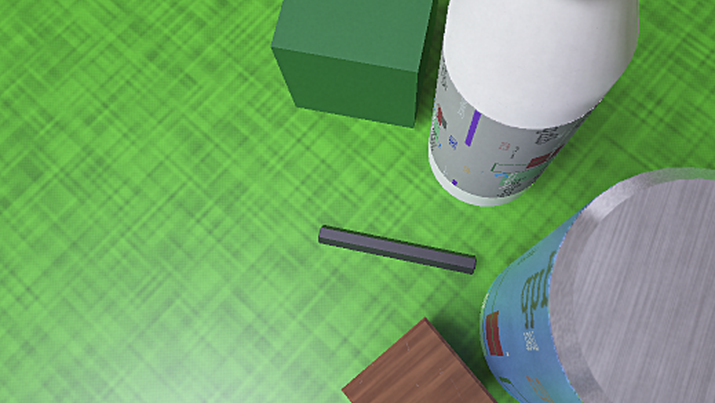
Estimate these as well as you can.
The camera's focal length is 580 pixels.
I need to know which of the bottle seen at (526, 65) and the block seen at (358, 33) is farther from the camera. The block
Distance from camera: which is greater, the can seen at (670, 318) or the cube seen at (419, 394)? The cube
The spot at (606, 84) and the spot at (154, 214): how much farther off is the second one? 0.114m
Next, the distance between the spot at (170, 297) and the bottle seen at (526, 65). 0.180m
